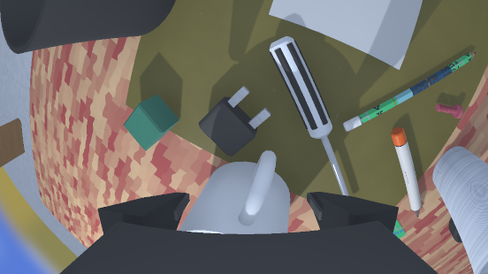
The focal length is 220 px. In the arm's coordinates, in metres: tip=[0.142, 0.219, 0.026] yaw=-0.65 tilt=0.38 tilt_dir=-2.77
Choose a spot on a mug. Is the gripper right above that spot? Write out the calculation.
Mug: pixel (232, 198)
Spot straight below the gripper: (256, 171)
Offset right in the image ≈ -0.012 m
Offset up in the image ≈ -0.007 m
Image right, in the arm's axes = (cos(yaw), sin(yaw)) = (cos(-0.65), sin(-0.65)) = (0.796, -0.605)
Image up, in the arm's axes = (-sin(yaw), cos(yaw)) = (0.605, 0.796)
Move = offset right · image right + offset up · image up = -0.012 · (0.796, -0.605) + (-0.007) · (0.605, 0.796) = (-0.014, 0.002) m
Target = tip + move = (0.142, 0.219) + (-0.014, 0.002) = (0.128, 0.221) m
Length of the move = √((-0.014)² + 0.002²) = 0.014 m
Lined up (within 0.02 m)? 0.014 < 0.02, so yes
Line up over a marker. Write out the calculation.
Marker: pixel (407, 168)
Spot straight below the gripper: (256, 171)
Offset right in the image ≈ 0.127 m
Offset up in the image ≈ 0.001 m
Image right, in the arm's axes = (cos(yaw), sin(yaw)) = (cos(-0.65), sin(-0.65)) = (0.796, -0.605)
Image up, in the arm's axes = (-sin(yaw), cos(yaw)) = (0.605, 0.796)
Move = offset right · image right + offset up · image up = 0.127 · (0.796, -0.605) + 0.001 · (0.605, 0.796) = (0.102, -0.076) m
Target = tip + move = (0.142, 0.219) + (0.102, -0.076) = (0.244, 0.143) m
Length of the move = √(0.102² + (-0.076)²) = 0.127 m
Already lined up (within 0.02 m)? 0.127 ≥ 0.02, so no
